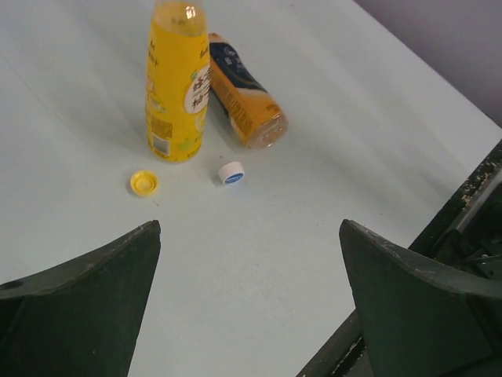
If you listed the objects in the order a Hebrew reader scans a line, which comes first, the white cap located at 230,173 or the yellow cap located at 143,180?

The white cap.

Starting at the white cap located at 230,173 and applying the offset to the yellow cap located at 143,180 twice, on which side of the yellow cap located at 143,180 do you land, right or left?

Left.

